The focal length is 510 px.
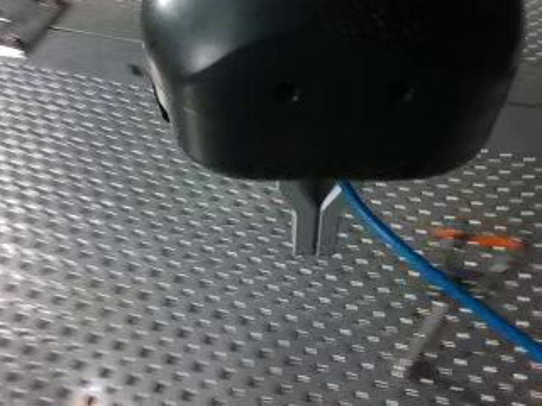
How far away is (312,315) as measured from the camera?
37.3 centimetres

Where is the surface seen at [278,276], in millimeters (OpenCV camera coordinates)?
(6, 56, 392)

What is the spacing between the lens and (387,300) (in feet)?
1.240

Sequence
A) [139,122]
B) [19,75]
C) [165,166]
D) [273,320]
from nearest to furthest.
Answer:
[273,320] < [165,166] < [139,122] < [19,75]

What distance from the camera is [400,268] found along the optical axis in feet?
1.289

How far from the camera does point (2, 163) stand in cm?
46.8

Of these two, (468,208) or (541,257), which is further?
(468,208)

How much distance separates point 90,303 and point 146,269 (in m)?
0.047

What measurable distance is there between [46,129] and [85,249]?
0.148 metres

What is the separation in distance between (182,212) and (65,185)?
0.354 ft

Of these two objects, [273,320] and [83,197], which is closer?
[273,320]

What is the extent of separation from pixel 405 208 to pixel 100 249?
0.250 m

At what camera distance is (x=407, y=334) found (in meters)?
0.362

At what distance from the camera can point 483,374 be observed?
1.129ft

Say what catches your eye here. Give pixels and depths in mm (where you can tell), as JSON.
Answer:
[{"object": "orange-tabbed clip", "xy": [480, 241], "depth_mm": 405}, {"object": "blue cable", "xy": [454, 293]}]

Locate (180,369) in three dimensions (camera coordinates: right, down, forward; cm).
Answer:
(-6.2, 11.5, 35.2)

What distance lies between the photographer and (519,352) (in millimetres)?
352

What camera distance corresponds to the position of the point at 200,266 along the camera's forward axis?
39.9cm
